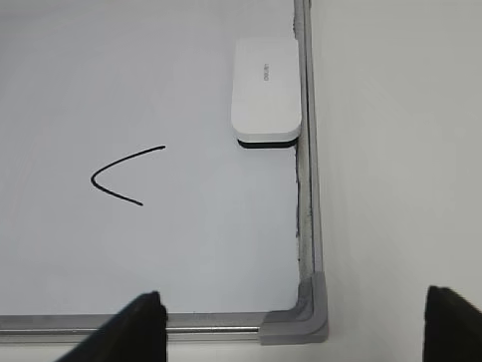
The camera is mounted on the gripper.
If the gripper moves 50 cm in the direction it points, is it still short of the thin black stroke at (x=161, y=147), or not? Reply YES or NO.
NO
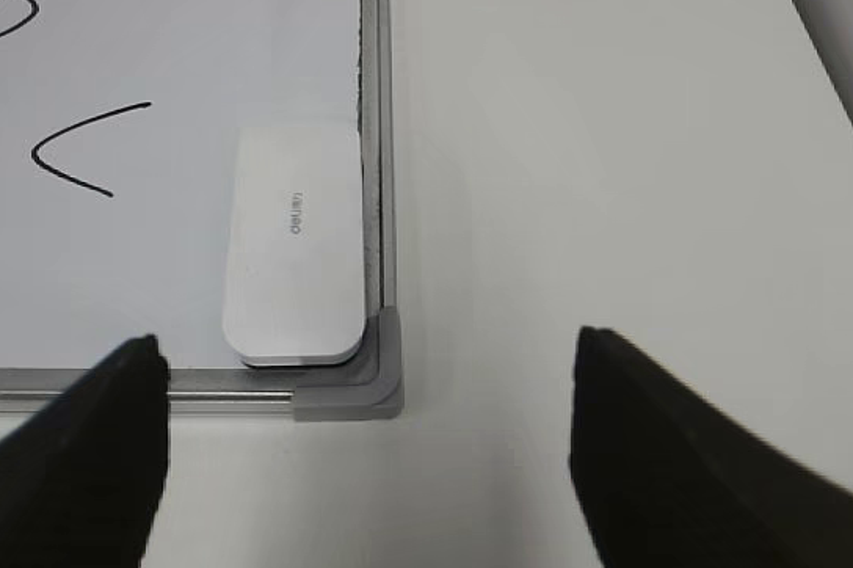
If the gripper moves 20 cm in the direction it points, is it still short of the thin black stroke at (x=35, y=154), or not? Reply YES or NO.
YES
